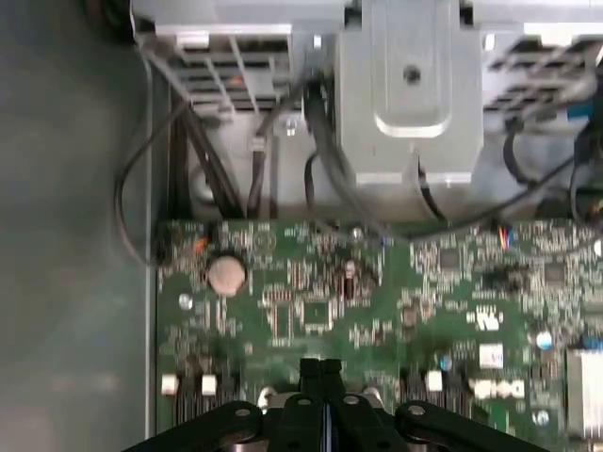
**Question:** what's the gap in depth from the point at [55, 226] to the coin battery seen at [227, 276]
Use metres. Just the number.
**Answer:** 0.074

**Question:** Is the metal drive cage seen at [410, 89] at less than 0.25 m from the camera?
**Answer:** Yes.

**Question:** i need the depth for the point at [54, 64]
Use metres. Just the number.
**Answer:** 0.126

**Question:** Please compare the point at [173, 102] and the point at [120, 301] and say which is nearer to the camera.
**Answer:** point at [120, 301]

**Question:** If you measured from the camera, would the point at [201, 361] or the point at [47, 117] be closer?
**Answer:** point at [47, 117]

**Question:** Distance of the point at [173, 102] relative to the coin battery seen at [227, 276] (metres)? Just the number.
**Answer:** 0.099

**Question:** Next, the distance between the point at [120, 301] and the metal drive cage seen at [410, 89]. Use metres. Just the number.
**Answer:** 0.152

